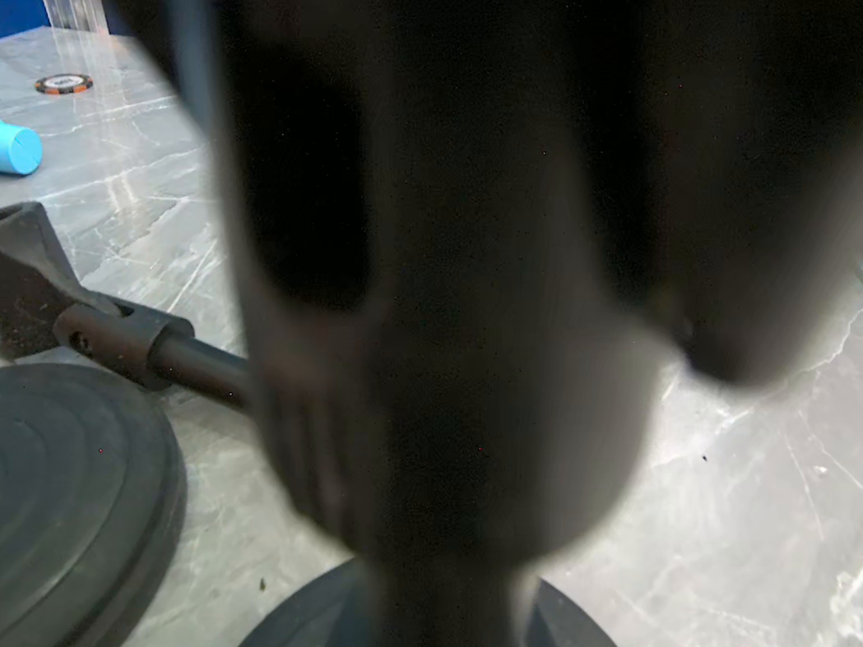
[INFO] estimated depth of the rod at x=192, y=362: 0.19 m
[INFO] the rod at x=192, y=362 left/right of gripper: Left
